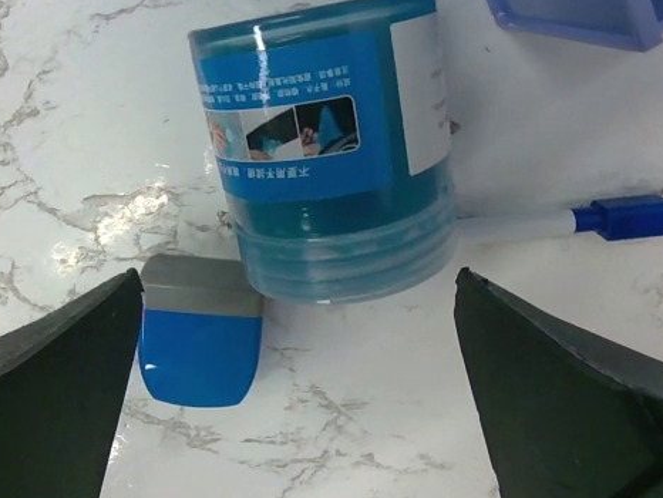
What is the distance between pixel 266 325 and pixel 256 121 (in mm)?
108

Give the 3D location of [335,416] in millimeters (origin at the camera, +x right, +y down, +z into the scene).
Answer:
(1, 69, 235)

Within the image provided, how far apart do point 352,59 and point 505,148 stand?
96 millimetres

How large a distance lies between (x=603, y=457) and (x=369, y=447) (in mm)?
173

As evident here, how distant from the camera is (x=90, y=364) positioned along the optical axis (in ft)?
0.377

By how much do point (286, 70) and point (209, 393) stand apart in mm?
127

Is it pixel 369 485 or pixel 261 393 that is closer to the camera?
pixel 261 393

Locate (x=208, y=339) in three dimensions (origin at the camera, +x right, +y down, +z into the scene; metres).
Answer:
(-0.042, 0.031, 0.190)

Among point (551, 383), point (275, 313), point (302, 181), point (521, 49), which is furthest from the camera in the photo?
point (275, 313)

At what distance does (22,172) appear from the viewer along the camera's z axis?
0.183 meters

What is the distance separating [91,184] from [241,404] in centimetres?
10.6

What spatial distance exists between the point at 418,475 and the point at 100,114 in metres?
0.199

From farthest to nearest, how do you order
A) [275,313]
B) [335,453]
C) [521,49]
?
1. [335,453]
2. [275,313]
3. [521,49]

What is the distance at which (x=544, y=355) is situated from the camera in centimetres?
9.9

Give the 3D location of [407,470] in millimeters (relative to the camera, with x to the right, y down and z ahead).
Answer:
(33, 96, 250)

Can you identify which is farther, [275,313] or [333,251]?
[275,313]

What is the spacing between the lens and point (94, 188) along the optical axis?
18.8 centimetres

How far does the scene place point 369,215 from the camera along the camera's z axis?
5.23 inches

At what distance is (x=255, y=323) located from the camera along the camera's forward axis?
190mm

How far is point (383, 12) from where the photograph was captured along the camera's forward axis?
0.119 m

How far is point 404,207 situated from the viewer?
0.135m

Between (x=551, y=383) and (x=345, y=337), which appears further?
(x=345, y=337)

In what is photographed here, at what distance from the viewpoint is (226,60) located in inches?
4.85
